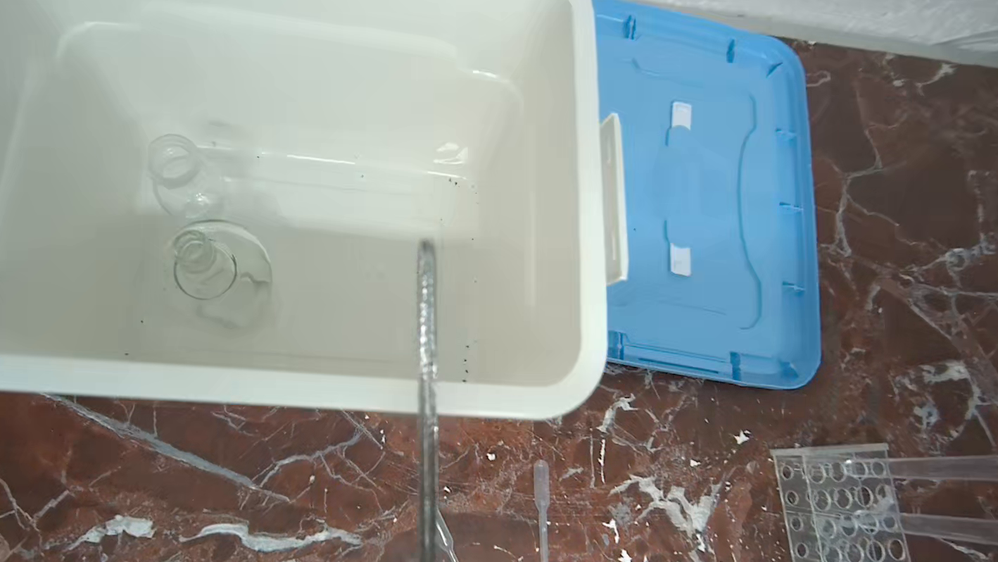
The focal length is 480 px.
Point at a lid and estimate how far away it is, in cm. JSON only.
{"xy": [712, 310], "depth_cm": 41.8}
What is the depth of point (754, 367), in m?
0.415
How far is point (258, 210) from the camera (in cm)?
39.0
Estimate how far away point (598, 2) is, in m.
0.453
